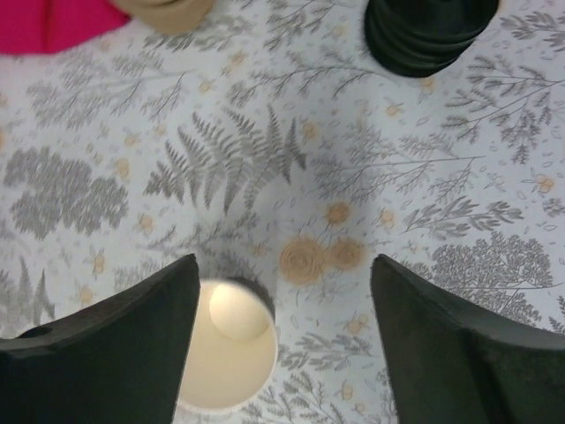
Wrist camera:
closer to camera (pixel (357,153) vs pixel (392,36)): pixel (392,36)
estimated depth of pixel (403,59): 32.1 centimeters
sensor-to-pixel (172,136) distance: 36.7 centimeters
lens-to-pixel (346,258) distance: 35.5 centimeters
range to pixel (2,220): 37.9 centimeters
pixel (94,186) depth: 37.3 centimeters
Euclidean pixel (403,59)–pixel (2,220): 40.9 centimeters
